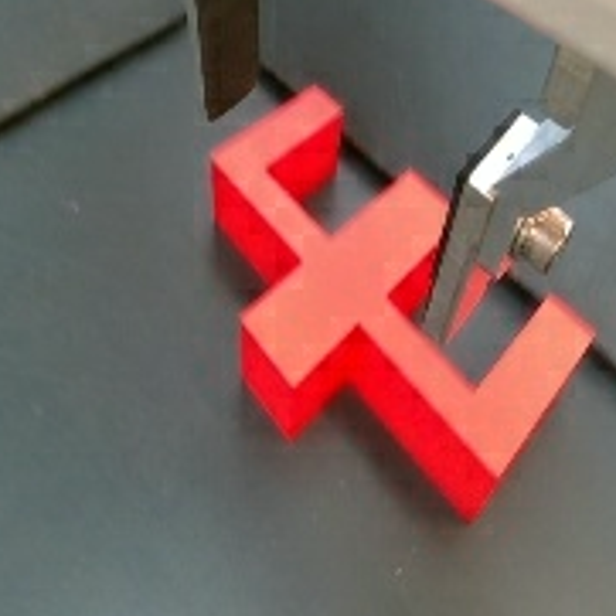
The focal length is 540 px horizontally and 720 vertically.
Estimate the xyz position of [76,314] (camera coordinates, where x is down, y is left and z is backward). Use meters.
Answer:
(0.002, 0.101, -0.230)

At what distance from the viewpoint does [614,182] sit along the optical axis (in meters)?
0.232

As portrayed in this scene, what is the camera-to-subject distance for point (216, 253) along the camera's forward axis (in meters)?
0.253

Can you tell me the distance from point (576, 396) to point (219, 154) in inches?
6.93

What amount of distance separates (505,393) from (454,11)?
152mm

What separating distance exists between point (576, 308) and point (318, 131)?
13.3 centimetres

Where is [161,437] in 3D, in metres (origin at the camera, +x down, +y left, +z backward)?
(0.038, 0.057, -0.207)

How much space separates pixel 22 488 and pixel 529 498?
190 mm

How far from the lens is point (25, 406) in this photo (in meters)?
0.208

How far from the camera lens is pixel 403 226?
0.229 m

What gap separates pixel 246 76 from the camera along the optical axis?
17.5cm

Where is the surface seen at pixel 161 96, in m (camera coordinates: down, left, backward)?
(-0.093, 0.086, -0.307)

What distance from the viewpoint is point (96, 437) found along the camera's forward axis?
0.670ft

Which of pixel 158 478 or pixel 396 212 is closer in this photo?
pixel 158 478

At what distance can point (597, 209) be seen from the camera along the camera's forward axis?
235mm

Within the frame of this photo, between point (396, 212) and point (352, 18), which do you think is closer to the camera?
point (396, 212)

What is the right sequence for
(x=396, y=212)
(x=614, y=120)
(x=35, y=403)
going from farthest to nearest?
(x=396, y=212) > (x=35, y=403) > (x=614, y=120)

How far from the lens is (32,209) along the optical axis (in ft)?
0.845

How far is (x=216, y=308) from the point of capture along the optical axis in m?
0.238

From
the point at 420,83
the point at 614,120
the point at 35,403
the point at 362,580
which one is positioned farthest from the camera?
the point at 420,83

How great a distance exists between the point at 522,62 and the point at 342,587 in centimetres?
19.3

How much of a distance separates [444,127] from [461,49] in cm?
3.0

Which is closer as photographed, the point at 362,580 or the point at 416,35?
the point at 362,580
